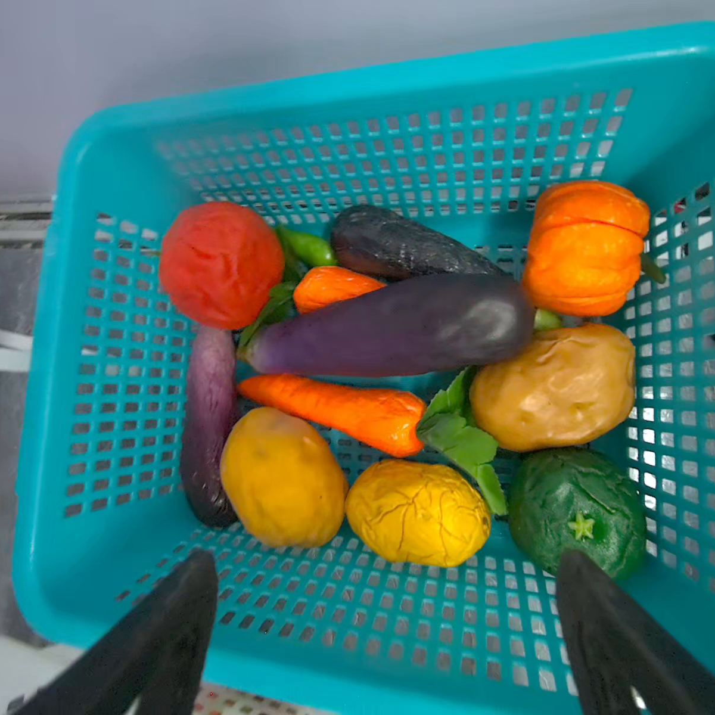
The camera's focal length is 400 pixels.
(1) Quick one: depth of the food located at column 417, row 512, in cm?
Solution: Somewhere near 20.9 cm.
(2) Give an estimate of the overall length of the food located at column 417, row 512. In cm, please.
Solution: Looks like 8.0 cm.
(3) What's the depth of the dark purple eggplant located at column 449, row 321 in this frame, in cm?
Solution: Close to 20.1 cm.
